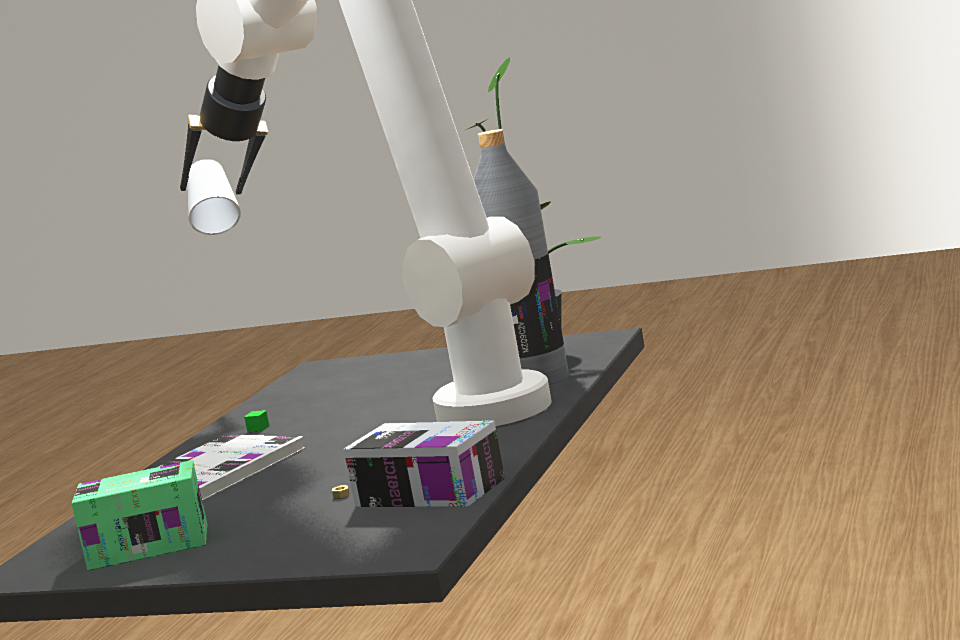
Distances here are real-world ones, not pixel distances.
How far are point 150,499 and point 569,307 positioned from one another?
470.5 cm

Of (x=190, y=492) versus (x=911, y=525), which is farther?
(x=911, y=525)

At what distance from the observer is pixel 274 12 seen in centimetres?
194.9

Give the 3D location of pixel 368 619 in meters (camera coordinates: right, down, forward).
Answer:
(-0.237, 0.637, 3.435)

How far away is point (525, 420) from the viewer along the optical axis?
1819 mm

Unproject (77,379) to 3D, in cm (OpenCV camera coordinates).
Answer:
(-163.7, 24.2, 656.4)

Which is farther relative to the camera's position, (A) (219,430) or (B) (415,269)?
(A) (219,430)

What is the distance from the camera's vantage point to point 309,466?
1.796m

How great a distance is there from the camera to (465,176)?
5.952ft

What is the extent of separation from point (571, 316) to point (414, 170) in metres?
4.274

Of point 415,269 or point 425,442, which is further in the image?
point 415,269

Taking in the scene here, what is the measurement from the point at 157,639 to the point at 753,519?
1346 mm

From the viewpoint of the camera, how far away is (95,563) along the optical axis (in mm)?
1572

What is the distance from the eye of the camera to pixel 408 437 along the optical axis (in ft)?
5.261

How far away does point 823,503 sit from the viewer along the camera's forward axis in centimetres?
363.0

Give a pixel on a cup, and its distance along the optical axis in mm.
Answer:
(211, 199), 2238 mm

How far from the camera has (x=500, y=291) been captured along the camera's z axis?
1.811 meters

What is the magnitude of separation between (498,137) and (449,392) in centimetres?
31.2
